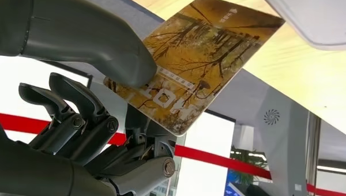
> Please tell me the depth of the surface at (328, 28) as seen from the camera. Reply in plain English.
Depth: 12.5 cm.
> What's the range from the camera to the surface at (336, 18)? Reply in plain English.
11.7 cm or so.
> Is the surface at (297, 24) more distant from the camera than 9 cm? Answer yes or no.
yes
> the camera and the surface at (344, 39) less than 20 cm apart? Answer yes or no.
yes
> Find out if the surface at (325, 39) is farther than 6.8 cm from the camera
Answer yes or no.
yes
